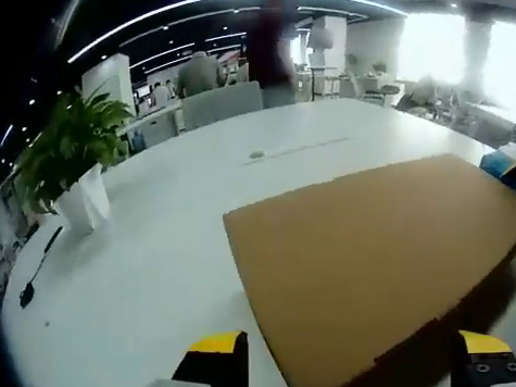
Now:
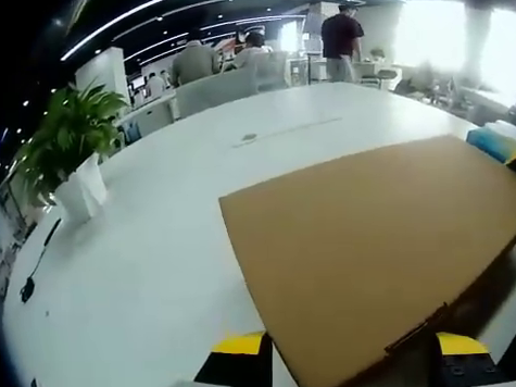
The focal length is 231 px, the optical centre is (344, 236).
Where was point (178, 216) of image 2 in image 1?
[184, 235]
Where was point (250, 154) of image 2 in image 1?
[257, 173]
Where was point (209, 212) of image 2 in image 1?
[214, 228]
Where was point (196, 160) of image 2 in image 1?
[202, 176]
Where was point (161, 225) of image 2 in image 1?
[166, 243]
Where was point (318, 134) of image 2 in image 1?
[326, 153]
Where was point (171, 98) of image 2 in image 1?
[176, 108]
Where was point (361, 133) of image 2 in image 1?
[368, 152]
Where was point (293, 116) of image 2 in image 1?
[300, 134]
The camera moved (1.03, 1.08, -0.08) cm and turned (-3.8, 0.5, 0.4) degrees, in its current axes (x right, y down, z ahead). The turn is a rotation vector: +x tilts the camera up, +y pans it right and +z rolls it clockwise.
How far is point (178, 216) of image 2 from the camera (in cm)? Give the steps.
Same point in image 1: (184, 235)
Lens distortion: too large to triangulate
Depth ~ 28.7 cm
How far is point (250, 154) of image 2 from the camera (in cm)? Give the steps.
Same point in image 1: (257, 173)
Lens distortion: too large to triangulate
Depth ~ 41.5 cm
